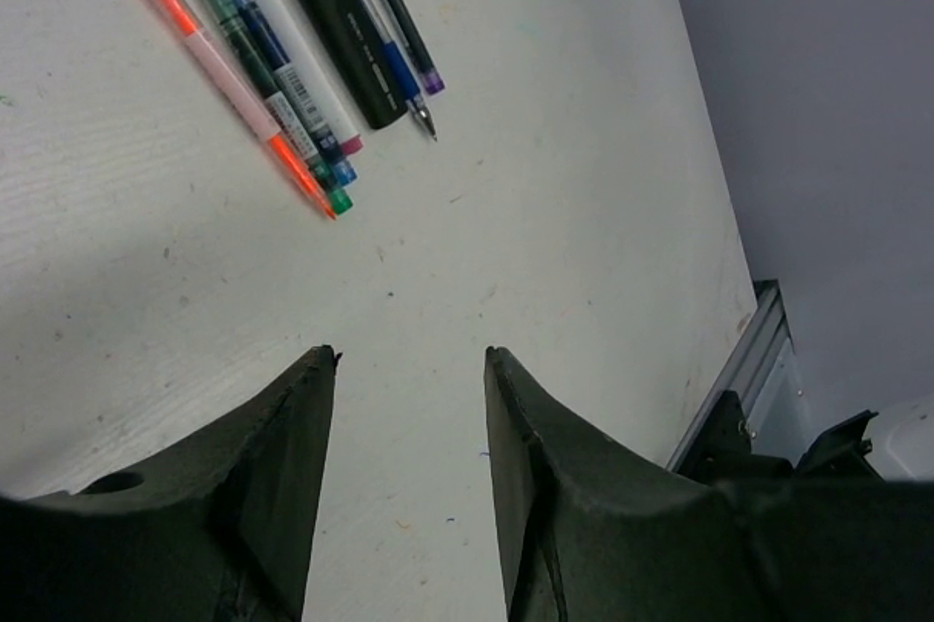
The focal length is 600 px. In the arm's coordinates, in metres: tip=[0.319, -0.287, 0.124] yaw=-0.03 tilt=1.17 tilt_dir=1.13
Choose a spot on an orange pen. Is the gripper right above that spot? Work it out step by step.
Orange pen: pixel (203, 53)
Spot straight below the gripper: (221, 355)
Gap right in the image ≈ -0.018 m
Gap up in the image ≈ 0.115 m
Image right, in the arm's axes = (cos(yaw), sin(yaw)) = (cos(-0.03), sin(-0.03)) = (1.000, -0.030)
Image up, in the arm's axes = (-sin(yaw), cos(yaw)) = (0.030, 1.000)
Move = gap right × image right + gap up × image up = -0.018 × (1.000, -0.030) + 0.115 × (0.030, 1.000) = (-0.015, 0.116) m
Target = tip + move = (0.319, -0.287) + (-0.015, 0.116) = (0.304, -0.171) m
Length of the move = √((-0.015)² + 0.116²) = 0.117 m
Lined up (within 0.02 m)? 0.117 ≥ 0.02, so no
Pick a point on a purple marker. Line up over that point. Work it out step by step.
Purple marker: pixel (346, 30)
Spot straight below the gripper: (221, 355)
Gap right in the image ≈ 0.042 m
Gap up in the image ≈ 0.146 m
Image right, in the arm's axes = (cos(yaw), sin(yaw)) = (cos(-0.03), sin(-0.03)) = (1.000, -0.030)
Image up, in the arm's axes = (-sin(yaw), cos(yaw)) = (0.030, 1.000)
Move = gap right × image right + gap up × image up = 0.042 × (1.000, -0.030) + 0.146 × (0.030, 1.000) = (0.046, 0.145) m
Target = tip + move = (0.319, -0.287) + (0.046, 0.145) = (0.365, -0.142) m
Length of the move = √(0.046² + 0.145²) = 0.152 m
Lined up before the move (within 0.02 m)? 0.152 ≥ 0.02, so no
